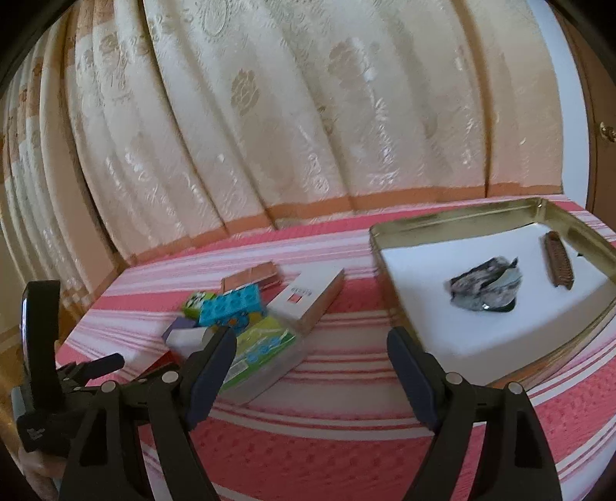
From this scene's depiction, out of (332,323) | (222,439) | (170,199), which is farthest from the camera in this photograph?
(170,199)

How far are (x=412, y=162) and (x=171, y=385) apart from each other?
0.412 meters

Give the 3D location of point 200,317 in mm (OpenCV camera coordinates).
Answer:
(-106, 50, 206)

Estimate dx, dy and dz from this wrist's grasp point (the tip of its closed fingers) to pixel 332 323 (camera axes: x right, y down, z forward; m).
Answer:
(0.019, 0.018, 0.085)

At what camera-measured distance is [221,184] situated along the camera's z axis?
38.5 centimetres

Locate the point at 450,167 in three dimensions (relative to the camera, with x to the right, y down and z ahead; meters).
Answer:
(0.246, -0.173, 0.339)

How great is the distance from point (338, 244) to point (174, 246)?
1.284 ft

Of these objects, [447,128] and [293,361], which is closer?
[293,361]

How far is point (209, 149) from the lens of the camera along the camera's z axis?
1.116 ft

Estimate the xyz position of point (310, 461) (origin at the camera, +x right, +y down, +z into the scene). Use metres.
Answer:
(0.000, 0.125, 0.112)

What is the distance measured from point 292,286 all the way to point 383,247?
0.112m

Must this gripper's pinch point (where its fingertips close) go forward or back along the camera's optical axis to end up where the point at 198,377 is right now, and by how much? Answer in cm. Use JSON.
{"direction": "back", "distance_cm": 5.7}

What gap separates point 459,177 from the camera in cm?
34.3

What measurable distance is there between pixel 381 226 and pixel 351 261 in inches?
2.67

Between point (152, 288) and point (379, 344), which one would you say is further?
point (152, 288)

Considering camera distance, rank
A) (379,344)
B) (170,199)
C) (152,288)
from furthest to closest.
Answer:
(170,199), (152,288), (379,344)

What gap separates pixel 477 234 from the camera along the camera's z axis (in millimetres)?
248

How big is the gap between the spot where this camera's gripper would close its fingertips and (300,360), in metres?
0.069

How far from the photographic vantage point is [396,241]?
0.846 ft

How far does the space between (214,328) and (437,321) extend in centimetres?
19.8

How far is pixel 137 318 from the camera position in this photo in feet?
0.998

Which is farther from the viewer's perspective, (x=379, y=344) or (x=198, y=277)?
(x=198, y=277)

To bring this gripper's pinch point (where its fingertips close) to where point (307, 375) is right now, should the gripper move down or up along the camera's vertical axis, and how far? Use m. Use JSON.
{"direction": "down", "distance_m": 0.050}

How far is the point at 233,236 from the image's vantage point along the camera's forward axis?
0.457 meters

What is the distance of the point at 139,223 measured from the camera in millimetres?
452

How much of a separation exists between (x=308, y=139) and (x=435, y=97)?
229mm

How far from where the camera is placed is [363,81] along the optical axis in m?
0.273
